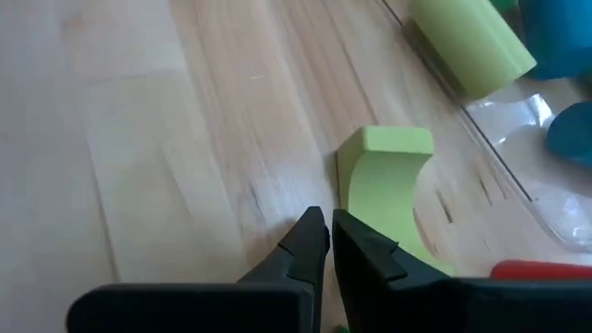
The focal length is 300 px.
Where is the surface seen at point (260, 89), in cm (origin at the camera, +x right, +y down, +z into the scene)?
(-1.6, -3.5, 13.7)

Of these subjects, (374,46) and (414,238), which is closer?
(414,238)

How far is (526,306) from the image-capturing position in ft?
0.12

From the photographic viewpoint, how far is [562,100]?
17.7 cm

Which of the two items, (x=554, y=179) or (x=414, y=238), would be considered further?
(x=554, y=179)

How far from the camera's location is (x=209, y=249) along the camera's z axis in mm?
115

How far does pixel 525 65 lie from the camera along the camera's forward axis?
0.14m

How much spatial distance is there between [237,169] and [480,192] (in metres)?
0.12

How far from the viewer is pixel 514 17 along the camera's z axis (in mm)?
180

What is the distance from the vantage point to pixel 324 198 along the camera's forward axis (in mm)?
130

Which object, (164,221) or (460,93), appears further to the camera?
(460,93)

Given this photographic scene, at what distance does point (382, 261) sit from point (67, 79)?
0.13m

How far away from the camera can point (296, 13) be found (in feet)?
0.50

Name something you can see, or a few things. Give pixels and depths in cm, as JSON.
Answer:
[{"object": "light green arch block", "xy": [384, 189], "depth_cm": 12.4}]

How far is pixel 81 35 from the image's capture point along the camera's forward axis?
12.6cm

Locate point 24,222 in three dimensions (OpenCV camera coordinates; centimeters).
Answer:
(-9.3, 1.9, 10.5)

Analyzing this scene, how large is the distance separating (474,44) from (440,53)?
0.056 feet

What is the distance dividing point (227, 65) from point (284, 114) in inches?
1.32
